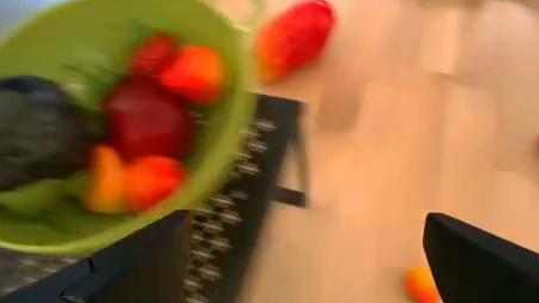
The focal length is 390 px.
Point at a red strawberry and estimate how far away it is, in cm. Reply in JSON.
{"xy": [156, 53], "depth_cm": 21.3}
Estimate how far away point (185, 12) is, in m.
0.214
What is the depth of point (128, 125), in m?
0.197
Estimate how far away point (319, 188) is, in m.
0.389
